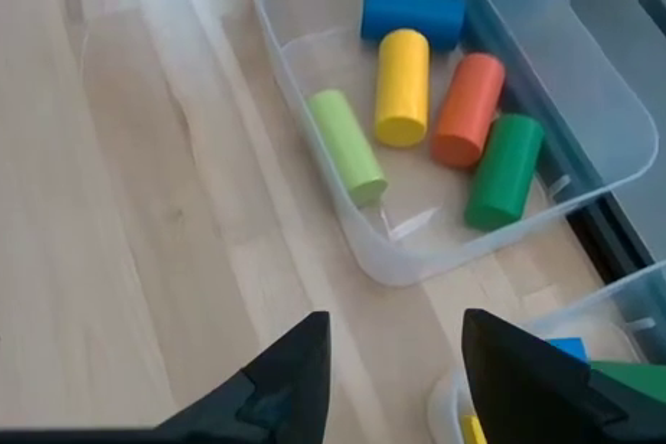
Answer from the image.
If the green block at (645, 376) slid into the orange block at (472, 98), which way would the orange block at (472, 98) get knocked from the camera's view, left or right? Left
If the orange block at (472, 98) slid into the green block at (645, 376), which way would the green block at (645, 376) get knocked from the camera's view, right or left? Right
If the image is revealed gradually from the bottom up, which of the yellow block at (401, 107) or the green block at (645, 376) appears first? The green block
